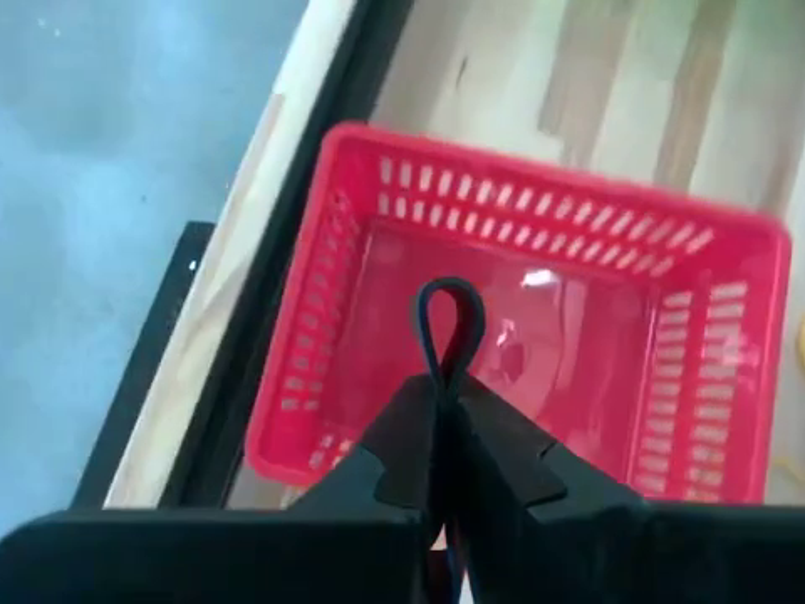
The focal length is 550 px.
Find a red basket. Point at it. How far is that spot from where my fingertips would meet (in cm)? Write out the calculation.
Where the fingertips would meet: pixel (443, 401), depth ≈ 11.0 cm
Red basket: pixel (629, 275), depth ≈ 21.3 cm
Ahead = object depth − fingertip depth = 21.3 − 11.0 = 10.3 cm
Right of the fingertips ≈ 8.3 cm
Down from the fingertips ≈ -3.1 cm
Distance = √(ahead² + right² + down²) = √(10.3² + 8.3² + (-3.1)²) = 13.6 cm
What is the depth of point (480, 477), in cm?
7.4
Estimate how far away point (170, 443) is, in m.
0.197
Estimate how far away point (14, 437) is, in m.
1.040
